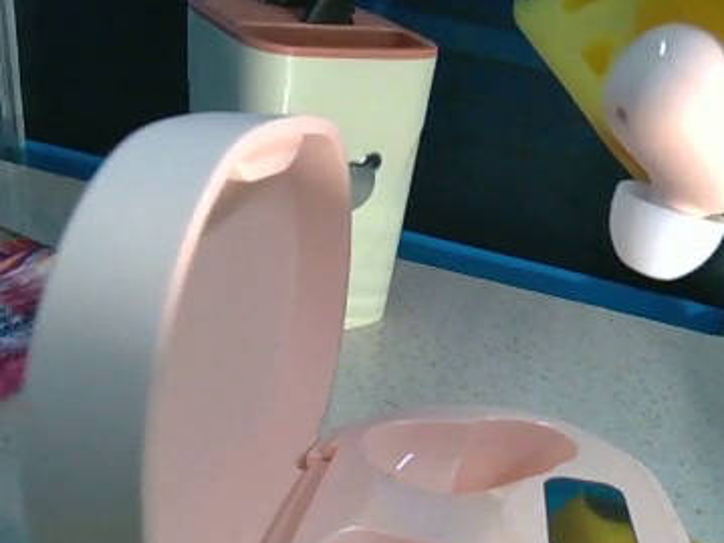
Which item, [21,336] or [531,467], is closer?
[531,467]

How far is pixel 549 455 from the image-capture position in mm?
86

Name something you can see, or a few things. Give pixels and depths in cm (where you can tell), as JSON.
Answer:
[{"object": "cream holder", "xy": [307, 164], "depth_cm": 8.2}, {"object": "lid", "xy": [186, 366]}]

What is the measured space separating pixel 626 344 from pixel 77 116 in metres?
0.57

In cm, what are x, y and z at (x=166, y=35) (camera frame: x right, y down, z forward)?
(-17.4, -21.3, 74.7)

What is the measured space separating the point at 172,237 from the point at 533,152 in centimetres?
66.9

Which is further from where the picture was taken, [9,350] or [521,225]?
[521,225]

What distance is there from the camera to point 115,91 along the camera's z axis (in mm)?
788

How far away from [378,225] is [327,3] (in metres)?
0.14

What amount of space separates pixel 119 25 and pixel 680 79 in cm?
75.5

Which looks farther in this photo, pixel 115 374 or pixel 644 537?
pixel 644 537

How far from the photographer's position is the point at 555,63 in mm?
102

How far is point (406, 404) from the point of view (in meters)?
0.50

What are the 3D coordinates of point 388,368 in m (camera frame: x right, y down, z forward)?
(0.019, 0.066, 0.539)

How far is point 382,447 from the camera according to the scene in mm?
88

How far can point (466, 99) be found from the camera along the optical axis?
0.69 meters

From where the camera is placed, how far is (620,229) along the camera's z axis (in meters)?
0.09

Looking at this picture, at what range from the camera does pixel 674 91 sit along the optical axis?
7.3 cm
